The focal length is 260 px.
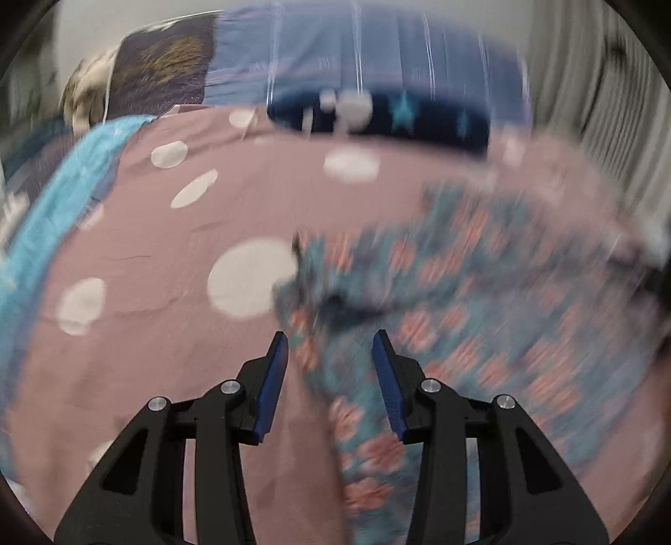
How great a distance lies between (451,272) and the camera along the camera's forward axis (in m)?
0.175

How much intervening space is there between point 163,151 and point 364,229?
40.8 centimetres

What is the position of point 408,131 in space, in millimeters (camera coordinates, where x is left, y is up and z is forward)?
(-115, 215, 340)

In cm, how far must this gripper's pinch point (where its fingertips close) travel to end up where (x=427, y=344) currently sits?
5.8

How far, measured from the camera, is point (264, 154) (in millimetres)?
319

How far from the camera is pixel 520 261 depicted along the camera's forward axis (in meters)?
0.192

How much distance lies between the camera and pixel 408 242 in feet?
0.637

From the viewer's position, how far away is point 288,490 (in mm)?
94

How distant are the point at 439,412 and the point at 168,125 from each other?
0.603 meters

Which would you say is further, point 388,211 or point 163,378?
point 388,211

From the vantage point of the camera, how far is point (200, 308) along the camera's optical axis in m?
0.162

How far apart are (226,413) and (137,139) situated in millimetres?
546

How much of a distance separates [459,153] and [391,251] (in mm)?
279

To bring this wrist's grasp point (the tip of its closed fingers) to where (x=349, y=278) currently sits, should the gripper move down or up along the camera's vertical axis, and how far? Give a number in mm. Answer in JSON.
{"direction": "up", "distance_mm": 31}

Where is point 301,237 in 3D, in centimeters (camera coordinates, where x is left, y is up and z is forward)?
(2.4, 2.7, 19.8)

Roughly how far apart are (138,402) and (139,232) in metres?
0.197

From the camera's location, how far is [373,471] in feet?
0.308

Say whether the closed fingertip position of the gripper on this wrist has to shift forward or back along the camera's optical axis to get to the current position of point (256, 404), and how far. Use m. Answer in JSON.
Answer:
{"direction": "back", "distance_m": 0.061}

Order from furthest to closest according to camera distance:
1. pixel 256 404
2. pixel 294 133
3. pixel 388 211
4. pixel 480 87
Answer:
pixel 480 87, pixel 294 133, pixel 388 211, pixel 256 404

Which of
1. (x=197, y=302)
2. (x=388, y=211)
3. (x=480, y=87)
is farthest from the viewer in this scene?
(x=480, y=87)

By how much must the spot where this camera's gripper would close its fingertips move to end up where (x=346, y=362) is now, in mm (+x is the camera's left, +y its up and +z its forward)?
(-8, -13, 1)

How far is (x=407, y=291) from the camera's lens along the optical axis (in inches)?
6.34

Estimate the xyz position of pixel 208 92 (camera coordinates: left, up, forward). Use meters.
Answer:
(0.430, 0.623, 0.654)

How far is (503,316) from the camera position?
0.151 meters

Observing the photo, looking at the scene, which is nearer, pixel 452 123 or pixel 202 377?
pixel 202 377

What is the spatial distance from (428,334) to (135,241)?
293mm

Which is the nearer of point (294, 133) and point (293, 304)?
point (293, 304)
